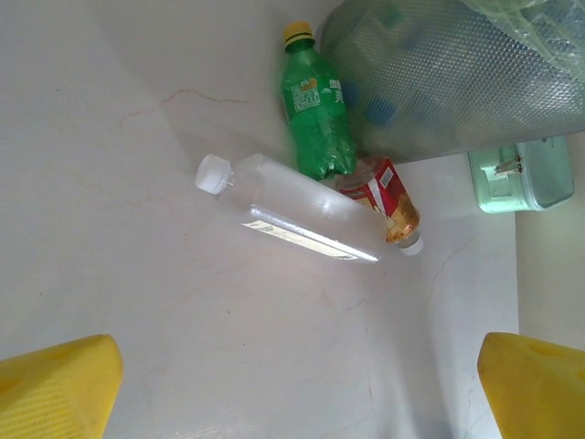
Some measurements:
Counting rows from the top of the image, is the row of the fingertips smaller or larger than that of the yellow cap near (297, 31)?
larger
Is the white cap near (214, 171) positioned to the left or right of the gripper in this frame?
left
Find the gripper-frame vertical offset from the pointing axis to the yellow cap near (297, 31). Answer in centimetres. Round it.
9cm up
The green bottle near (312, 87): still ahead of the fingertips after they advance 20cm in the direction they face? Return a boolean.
true
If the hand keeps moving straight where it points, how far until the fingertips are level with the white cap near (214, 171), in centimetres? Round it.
21cm
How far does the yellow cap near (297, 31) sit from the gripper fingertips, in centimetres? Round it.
35cm
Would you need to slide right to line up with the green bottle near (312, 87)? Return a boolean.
true
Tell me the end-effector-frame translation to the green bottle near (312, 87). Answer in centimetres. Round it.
1cm right, 4cm up, 30cm forward
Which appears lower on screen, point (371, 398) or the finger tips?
point (371, 398)
